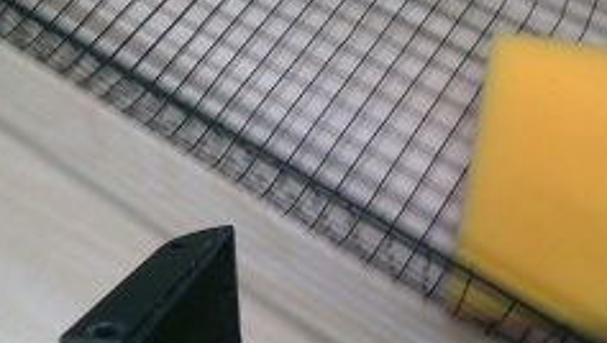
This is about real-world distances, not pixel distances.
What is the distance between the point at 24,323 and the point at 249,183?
0.104m

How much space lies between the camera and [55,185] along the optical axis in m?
0.257

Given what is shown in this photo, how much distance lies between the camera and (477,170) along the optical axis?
19.2cm

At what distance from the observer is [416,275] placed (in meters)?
0.209

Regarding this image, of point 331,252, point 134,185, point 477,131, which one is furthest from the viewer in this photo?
point 134,185

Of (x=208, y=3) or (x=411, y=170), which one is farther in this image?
(x=208, y=3)

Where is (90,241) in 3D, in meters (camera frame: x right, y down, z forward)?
(-0.086, 0.030, 0.242)

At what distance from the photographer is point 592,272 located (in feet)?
0.555

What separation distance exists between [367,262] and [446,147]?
0.059m

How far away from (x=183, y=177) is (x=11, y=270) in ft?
0.256

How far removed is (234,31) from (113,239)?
109mm

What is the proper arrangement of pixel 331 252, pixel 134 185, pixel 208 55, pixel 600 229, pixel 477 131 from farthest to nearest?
1. pixel 208 55
2. pixel 134 185
3. pixel 331 252
4. pixel 477 131
5. pixel 600 229

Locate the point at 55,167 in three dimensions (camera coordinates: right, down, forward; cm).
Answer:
(-10.6, -0.1, 26.1)

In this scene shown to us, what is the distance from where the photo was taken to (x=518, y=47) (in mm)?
208

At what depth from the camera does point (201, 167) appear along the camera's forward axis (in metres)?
0.247

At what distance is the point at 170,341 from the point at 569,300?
14.1 cm

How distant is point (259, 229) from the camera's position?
0.754 ft

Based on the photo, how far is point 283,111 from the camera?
0.251 meters

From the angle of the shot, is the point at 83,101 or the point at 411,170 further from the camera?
the point at 83,101

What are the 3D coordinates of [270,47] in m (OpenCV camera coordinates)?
(-0.014, -0.057, 0.267)

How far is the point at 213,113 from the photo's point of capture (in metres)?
0.257

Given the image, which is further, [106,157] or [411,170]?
[106,157]

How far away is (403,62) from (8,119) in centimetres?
18.1
